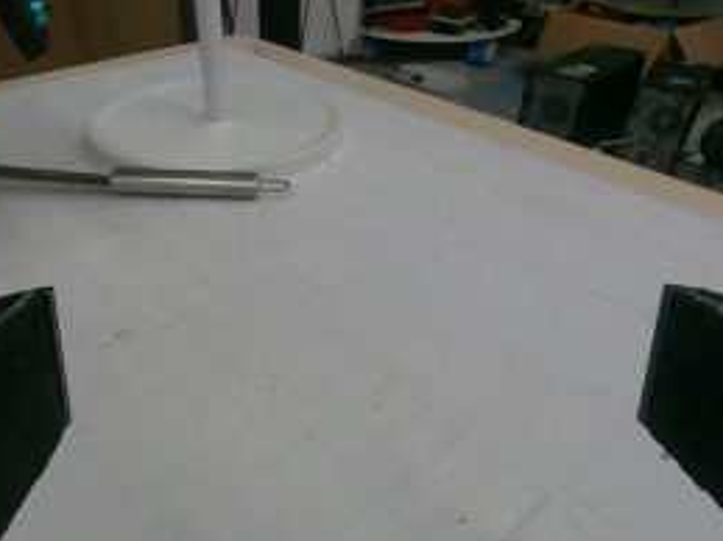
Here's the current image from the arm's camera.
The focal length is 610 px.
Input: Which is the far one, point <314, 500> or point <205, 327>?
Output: Point <205, 327>.
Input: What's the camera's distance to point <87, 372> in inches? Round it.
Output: About 10 inches.
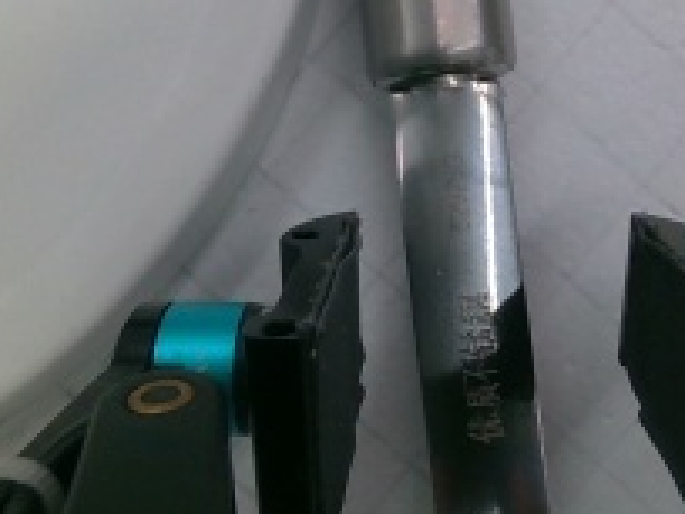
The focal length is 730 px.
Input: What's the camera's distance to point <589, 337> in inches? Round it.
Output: About 4 inches.
